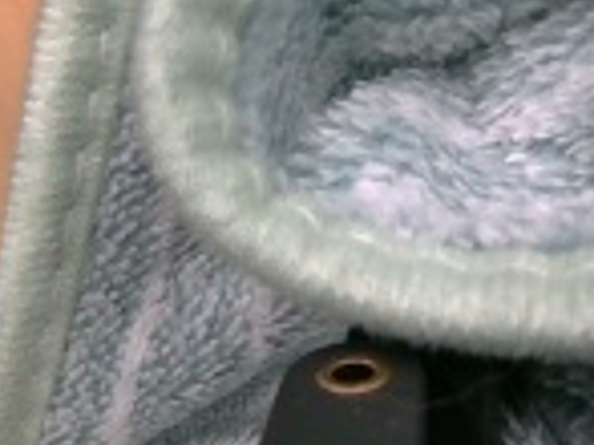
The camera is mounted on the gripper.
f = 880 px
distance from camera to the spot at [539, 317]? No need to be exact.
8cm.
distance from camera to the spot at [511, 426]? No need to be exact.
8cm.
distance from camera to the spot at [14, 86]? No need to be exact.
22cm.
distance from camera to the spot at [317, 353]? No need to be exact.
8cm.
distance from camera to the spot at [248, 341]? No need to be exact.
10cm.
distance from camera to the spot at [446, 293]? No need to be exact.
8cm.
